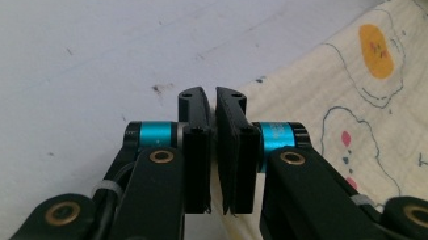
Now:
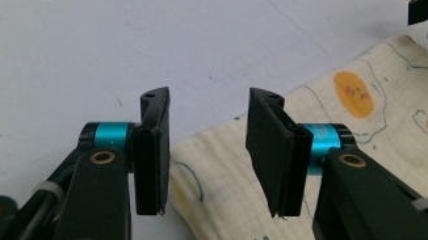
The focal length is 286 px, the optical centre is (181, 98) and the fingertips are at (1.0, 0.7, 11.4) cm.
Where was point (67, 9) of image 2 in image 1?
out of view
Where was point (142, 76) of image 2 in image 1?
[92, 28]
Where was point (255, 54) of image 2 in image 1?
out of view
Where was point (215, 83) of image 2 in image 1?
[165, 27]
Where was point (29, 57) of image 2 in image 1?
out of view
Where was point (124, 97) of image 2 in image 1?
[73, 47]
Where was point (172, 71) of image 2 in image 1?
[121, 20]
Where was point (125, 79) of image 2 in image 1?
[75, 32]
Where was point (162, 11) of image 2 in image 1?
out of view
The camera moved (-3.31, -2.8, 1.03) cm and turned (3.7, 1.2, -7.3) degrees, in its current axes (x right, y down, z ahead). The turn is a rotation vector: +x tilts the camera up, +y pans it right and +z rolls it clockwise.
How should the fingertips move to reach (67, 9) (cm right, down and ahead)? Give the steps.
In image 1: out of view, so can't triangulate
Estimated depth ≈ 19.7 cm
Right of the camera = (x - centre x) * depth / focal length = (67 - 181) * 19.7 / 286 = -7.9 cm
Down from the camera = (y - centre y) * depth / focal length = (9 - 98) * 19.7 / 286 = -6.1 cm
From the fingertips = (right, down, depth) - fingertips = (-7.9, -6.1, 19.7) - (1.0, 0.7, 11.4) = (-8.9, -6.8, 8.3) cm
Between the fingers? no
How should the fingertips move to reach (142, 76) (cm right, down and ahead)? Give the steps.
In image 1: (92, 28)
Lens distortion: small
With the camera's turn undone = (92, 28) rotated by (-3.7, -1.2, 7.3) degrees = (95, 36)
Shift in x = 95 - 142 = -47 px
Pixels from centre = 95 - 181 = -86 px
Depth = (focal length * move right - pixels from centre * move ahead) / shift = (286 * (-3.31) - (-86) * 1.03) / (-47) = (-946.66 - (-88.58)) / (-47) = -858.08 / (-47) = 18.3 cm
Right of the camera = (x - centre x) * depth / focal length = (142 - 181) * 18.3 / 286 = -2.5 cm
Down from the camera = (y - centre y) * depth / focal length = (76 - 98) * 18.3 / 286 = -1.4 cm
From the fingertips = (right, down, depth) - fingertips = (-2.5, -1.4, 18.3) - (1.0, 0.7, 11.4) = (-3.5, -2.1, 6.9) cm
Between the fingers? no
